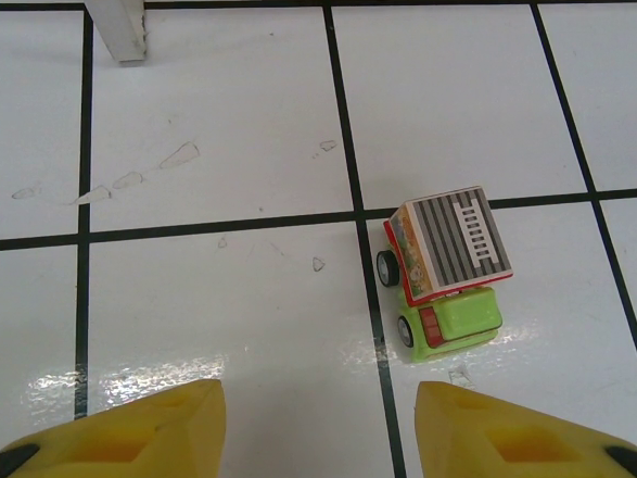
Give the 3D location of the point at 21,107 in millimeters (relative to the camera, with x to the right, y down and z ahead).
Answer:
(-113, -50, 161)

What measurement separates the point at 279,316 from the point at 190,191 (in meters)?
0.057

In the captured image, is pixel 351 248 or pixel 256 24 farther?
pixel 256 24

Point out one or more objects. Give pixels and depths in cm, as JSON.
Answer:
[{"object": "white shelf leg", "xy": [115, 20], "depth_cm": 14.9}]

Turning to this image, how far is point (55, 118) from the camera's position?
0.529ft

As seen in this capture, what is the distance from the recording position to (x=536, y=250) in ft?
0.553

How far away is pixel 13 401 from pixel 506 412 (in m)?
0.143

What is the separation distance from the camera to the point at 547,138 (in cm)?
18.4

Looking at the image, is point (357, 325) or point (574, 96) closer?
point (357, 325)

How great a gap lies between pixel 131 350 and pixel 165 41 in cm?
12.3

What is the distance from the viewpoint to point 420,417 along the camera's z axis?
0.090 m

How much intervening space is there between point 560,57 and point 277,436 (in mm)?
203

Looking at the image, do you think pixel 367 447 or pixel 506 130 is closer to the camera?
pixel 367 447

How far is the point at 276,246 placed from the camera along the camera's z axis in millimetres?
157

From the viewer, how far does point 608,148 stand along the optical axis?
0.612 ft

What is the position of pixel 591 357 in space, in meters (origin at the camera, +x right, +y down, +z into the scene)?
(0.102, 0.044, 0.159)

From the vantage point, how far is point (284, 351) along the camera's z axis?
14.7 cm

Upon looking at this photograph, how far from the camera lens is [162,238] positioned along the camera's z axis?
15.3 centimetres
